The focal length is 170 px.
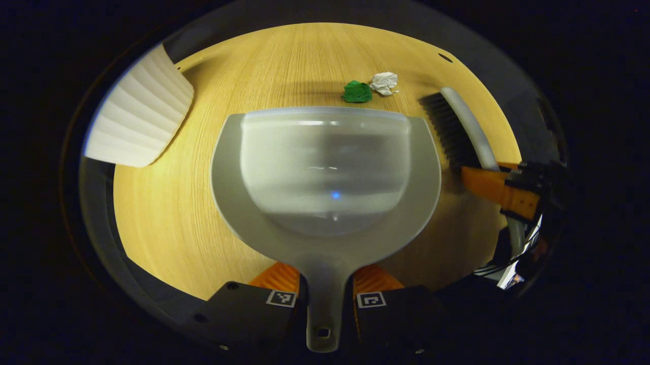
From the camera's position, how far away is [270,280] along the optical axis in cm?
8.4

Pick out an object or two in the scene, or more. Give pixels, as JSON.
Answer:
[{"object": "white wad", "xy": [384, 83]}, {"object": "worktop", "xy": [167, 223]}, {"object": "dustpan", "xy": [325, 172]}, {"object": "green wad", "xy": [356, 92]}, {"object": "broom", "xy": [459, 126]}]

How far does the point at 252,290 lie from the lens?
0.065 meters

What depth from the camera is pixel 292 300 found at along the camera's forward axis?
62 millimetres

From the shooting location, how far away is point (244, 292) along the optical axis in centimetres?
6.1

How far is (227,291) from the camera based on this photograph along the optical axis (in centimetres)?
5.8

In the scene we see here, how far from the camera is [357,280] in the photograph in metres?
0.087
